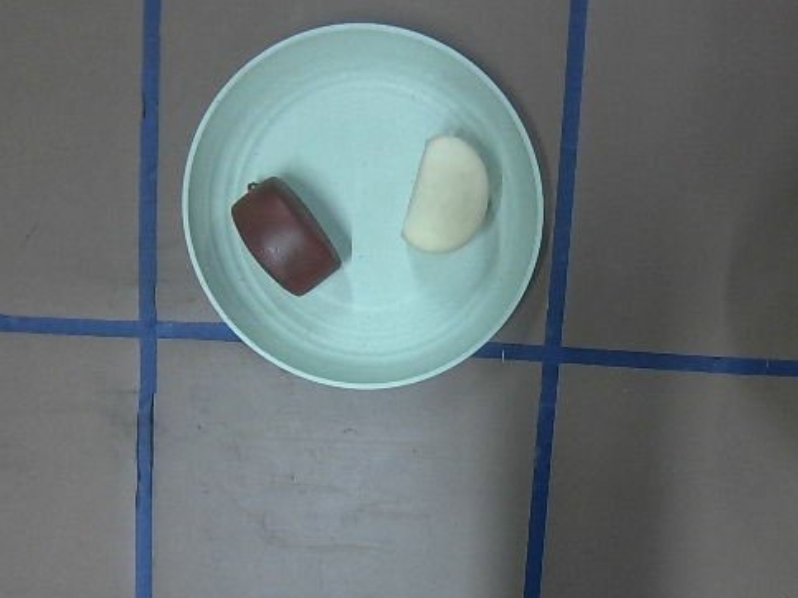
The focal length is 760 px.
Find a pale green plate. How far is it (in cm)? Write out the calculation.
Location: (334, 111)
Endpoints: (234, 77), (491, 334)
Size in pixels = sqrt((491 - 234)**2 + (334 - 77)**2) = 363 px
True size ~ 19.9 cm
Distance = focal length * true size / size in pixels = 760 * 19.9 / 363 = 41.7 cm
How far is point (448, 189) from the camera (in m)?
0.415
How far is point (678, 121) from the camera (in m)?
0.447
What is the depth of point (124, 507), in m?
0.473
